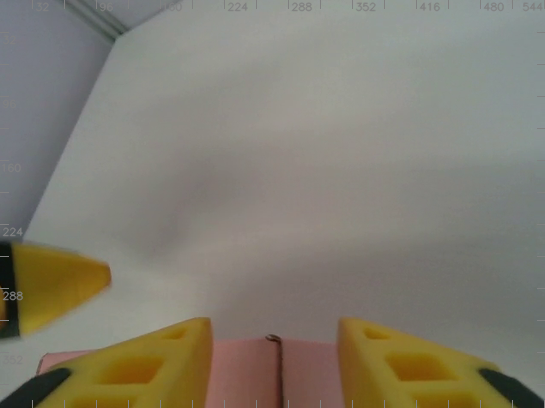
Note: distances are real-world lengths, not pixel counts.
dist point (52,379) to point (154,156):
0.358 m
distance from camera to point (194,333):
0.079 m
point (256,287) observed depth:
0.236 m
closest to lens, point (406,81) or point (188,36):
point (406,81)
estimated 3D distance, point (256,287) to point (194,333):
0.160 m
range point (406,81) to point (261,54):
0.169 m
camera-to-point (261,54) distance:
0.342 m
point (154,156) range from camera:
0.393 m
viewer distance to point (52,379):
0.060 m
